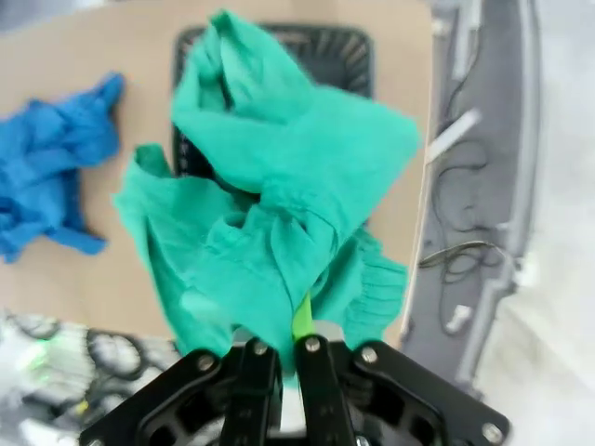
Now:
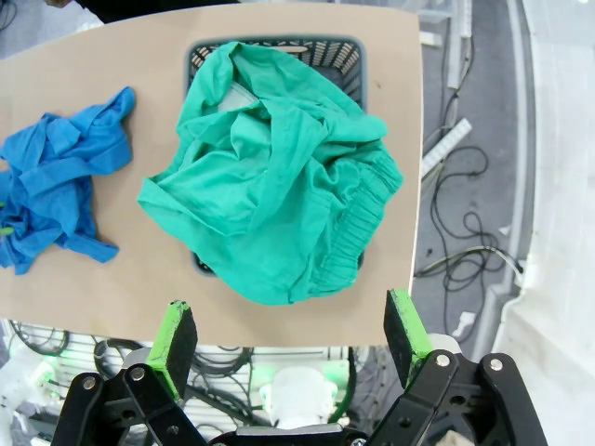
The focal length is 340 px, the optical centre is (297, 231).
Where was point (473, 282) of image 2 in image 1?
[470, 276]
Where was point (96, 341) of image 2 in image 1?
[88, 328]
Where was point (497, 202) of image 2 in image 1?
[499, 197]
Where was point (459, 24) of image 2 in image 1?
[469, 14]
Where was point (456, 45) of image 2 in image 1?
[463, 35]
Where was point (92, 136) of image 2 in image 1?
[79, 126]
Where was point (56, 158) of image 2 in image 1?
[41, 149]
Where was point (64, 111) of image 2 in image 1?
[50, 99]
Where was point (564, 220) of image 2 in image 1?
[566, 221]
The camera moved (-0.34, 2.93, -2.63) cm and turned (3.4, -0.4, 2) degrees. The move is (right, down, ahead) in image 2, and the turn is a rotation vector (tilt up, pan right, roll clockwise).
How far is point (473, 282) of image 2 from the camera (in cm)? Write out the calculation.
Same point in image 1: (470, 276)
Lens distortion: too large to triangulate
Depth ~ 154.1 cm
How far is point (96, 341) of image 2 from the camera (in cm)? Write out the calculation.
Same point in image 1: (88, 328)
Lens distortion: too large to triangulate
Depth ~ 74.5 cm
